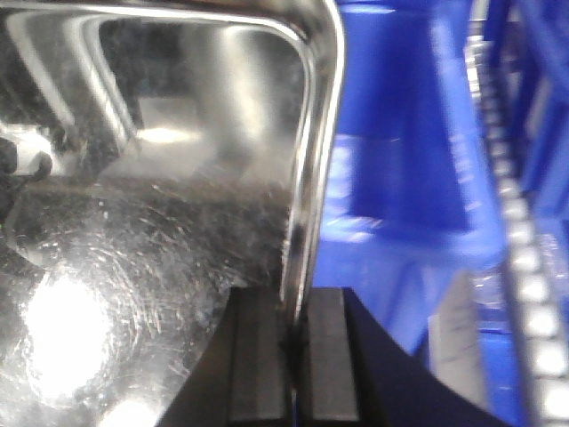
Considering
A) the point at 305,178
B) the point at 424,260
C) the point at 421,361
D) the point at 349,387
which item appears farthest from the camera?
the point at 421,361

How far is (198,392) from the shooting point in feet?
0.254

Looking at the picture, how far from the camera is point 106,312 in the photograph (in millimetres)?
146

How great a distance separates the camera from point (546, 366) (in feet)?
1.173

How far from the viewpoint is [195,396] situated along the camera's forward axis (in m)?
0.076

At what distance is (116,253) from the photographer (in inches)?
5.94

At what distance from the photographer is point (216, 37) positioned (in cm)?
14.5

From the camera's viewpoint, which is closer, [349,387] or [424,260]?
[349,387]

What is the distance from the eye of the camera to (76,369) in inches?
5.67

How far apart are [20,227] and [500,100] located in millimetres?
623

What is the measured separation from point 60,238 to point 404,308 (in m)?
0.214

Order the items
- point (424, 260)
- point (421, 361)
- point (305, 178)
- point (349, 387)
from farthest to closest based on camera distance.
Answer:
point (421, 361) → point (424, 260) → point (305, 178) → point (349, 387)

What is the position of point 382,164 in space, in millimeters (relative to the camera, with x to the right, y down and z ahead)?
(126, -44, 562)

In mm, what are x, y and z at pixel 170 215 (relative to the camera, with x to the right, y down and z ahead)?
(-39, 6, 152)

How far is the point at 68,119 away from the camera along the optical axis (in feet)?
0.537

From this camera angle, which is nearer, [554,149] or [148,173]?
[148,173]

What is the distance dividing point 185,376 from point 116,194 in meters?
0.068

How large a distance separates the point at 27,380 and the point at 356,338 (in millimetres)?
119

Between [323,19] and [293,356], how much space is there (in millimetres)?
92

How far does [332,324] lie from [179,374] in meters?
0.066

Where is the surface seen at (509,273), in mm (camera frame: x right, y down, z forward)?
(220, 73, 432)

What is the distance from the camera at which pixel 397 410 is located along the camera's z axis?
0.067 m

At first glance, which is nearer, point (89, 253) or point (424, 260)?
point (89, 253)
